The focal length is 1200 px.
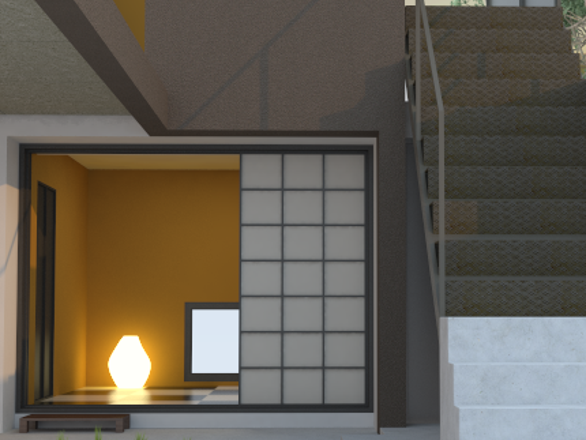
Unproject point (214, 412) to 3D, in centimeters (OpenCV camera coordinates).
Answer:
(-56, 137, 860)

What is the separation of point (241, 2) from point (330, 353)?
8.47 ft

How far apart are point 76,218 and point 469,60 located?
4521mm

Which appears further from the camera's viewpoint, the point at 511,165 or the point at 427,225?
the point at 511,165

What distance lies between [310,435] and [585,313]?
261cm

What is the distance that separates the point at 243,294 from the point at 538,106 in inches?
105

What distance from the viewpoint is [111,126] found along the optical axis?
8.40m

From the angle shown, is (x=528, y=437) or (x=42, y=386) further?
(x=42, y=386)

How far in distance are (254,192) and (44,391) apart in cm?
242

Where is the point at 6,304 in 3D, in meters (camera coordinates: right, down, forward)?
(-1.97, 0.58, 8.36)

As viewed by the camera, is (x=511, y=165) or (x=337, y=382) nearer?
(x=511, y=165)

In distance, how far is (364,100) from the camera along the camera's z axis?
809 cm

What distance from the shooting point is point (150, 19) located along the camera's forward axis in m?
8.14

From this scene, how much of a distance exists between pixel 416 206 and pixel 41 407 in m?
3.04

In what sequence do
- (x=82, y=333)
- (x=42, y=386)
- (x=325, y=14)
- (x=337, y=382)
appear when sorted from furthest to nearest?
(x=82, y=333)
(x=42, y=386)
(x=337, y=382)
(x=325, y=14)

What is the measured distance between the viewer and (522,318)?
5.68 meters

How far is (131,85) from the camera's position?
6536mm

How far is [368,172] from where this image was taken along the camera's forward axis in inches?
344

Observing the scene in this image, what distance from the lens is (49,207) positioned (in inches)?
390

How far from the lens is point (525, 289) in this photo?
6.03 metres

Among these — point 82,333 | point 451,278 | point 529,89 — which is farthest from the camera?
point 82,333

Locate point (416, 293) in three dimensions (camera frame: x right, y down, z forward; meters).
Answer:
(0.87, 0.52, 8.40)

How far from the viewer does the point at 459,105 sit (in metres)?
7.60
